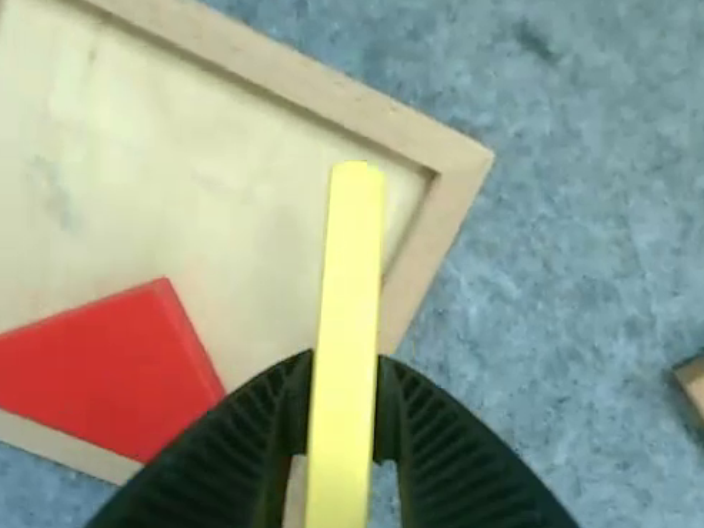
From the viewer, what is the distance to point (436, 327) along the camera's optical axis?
0.166 metres

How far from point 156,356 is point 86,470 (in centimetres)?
4.3

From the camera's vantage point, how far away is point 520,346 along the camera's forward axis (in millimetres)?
167

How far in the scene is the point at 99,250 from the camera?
0.527 feet

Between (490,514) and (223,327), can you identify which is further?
(223,327)

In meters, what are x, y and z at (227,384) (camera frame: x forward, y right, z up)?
(0.172, -0.033, -0.032)

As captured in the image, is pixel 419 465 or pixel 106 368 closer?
pixel 419 465

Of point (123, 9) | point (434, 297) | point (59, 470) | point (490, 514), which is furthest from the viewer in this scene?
point (59, 470)

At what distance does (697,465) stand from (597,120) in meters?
0.101

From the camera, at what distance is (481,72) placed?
145 mm

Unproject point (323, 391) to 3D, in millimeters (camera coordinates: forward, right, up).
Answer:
(107, -5, -21)

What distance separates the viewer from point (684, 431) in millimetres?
172

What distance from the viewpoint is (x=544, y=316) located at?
0.164 m

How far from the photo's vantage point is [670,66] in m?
0.142

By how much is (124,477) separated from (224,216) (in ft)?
0.257

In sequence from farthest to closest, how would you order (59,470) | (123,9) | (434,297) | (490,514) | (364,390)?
1. (59,470)
2. (434,297)
3. (123,9)
4. (364,390)
5. (490,514)

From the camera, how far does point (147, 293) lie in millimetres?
157

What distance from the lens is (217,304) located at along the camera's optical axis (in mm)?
164

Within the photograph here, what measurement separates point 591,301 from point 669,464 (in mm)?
55

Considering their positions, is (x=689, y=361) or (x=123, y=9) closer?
(x=123, y=9)

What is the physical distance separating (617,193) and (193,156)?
3.98 inches

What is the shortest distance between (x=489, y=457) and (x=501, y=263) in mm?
72

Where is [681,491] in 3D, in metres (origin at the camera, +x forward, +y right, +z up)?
(0.178, 0.092, -0.064)
